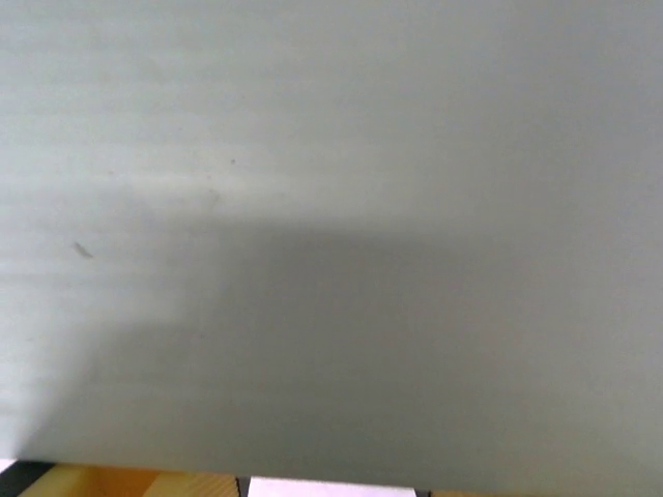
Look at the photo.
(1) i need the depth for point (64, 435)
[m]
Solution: 0.056 m
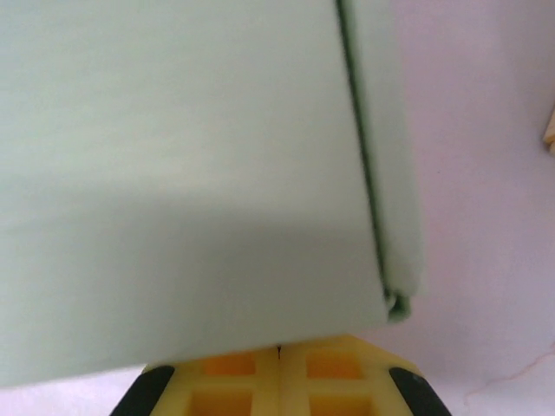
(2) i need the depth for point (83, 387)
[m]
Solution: 0.098 m
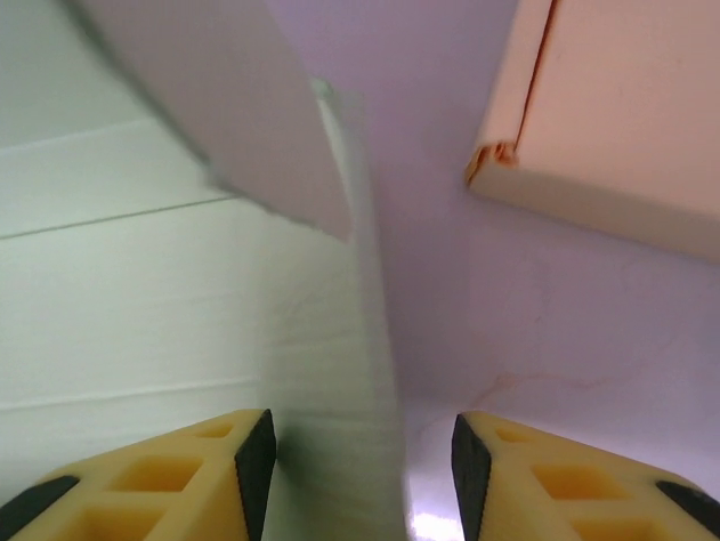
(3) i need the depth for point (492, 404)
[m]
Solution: 0.125 m
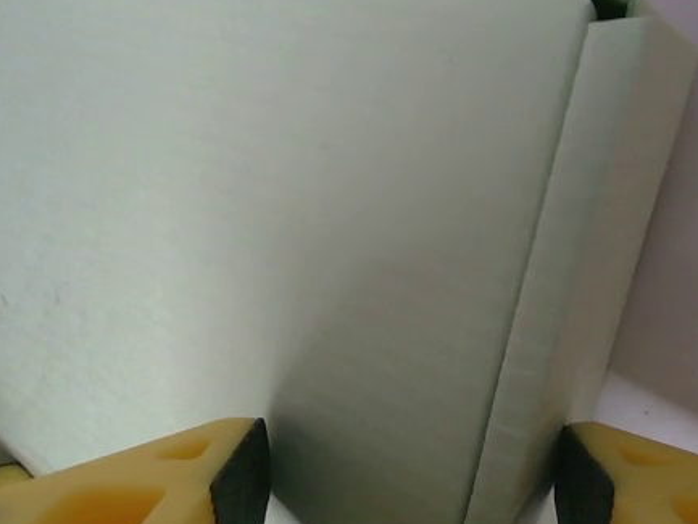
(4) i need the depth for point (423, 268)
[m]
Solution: 0.077 m
